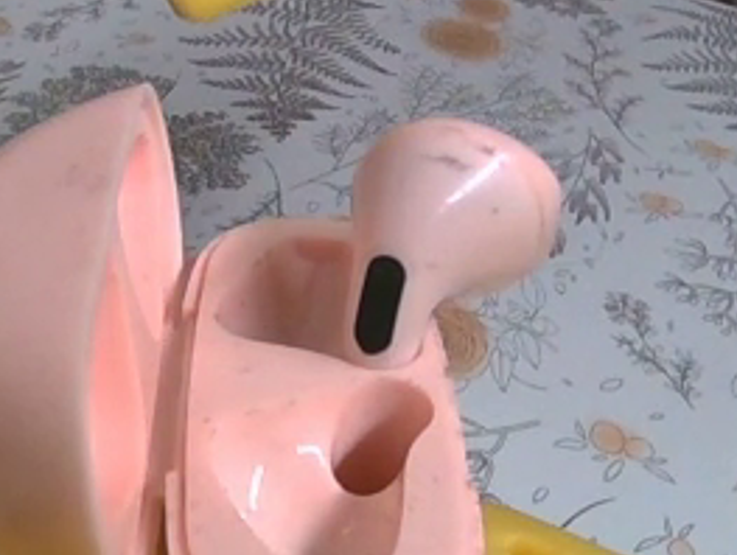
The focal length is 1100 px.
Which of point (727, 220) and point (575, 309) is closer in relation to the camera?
point (575, 309)

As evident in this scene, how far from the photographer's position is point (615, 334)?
15.44 inches

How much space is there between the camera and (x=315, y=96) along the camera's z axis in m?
0.481

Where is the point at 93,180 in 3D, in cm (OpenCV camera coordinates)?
(-1.9, -0.7, 7.2)

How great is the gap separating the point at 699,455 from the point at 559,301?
0.074m

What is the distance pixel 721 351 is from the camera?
395 millimetres

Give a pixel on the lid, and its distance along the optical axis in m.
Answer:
(35, 337), 0.060 m

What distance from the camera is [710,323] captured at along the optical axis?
0.405m

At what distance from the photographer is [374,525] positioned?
0.075m

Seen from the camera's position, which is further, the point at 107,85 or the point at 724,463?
the point at 107,85

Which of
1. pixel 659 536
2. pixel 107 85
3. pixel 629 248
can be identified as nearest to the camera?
pixel 659 536

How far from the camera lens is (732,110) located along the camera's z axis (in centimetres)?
52.9

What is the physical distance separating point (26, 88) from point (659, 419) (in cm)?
28.2

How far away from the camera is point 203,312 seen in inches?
3.39

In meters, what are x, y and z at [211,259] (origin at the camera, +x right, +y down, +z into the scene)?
(-0.013, -0.002, 0.092)

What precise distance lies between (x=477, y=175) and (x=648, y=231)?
0.376m

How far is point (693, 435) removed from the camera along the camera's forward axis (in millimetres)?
362

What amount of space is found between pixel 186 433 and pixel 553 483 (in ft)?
0.900
